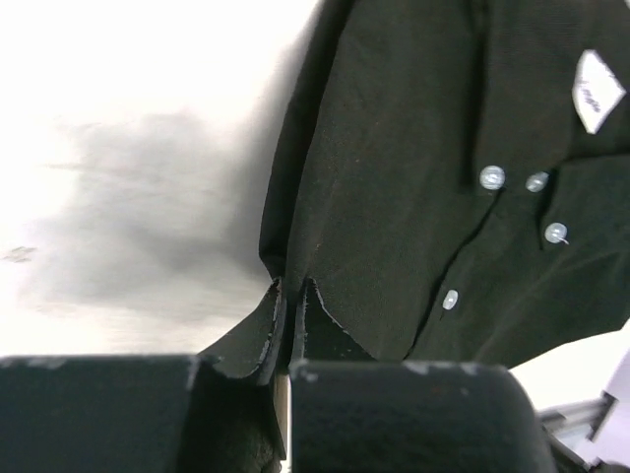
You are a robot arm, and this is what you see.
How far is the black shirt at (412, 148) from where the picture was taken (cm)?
The camera sees the black shirt at (412, 148) at a depth of 20.3 cm.

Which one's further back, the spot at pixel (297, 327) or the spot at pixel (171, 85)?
In this photo, of the spot at pixel (297, 327) and the spot at pixel (171, 85), the more distant one is the spot at pixel (171, 85).

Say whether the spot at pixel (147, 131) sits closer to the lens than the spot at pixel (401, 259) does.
yes

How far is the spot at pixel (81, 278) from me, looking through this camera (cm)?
The camera depth at the spot at pixel (81, 278) is 15.5 cm.

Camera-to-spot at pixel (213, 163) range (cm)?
The spot at pixel (213, 163) appears at a camera distance of 16.6 cm.

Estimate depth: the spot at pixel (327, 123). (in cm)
The image puts the spot at pixel (327, 123) at a depth of 17.1 cm.

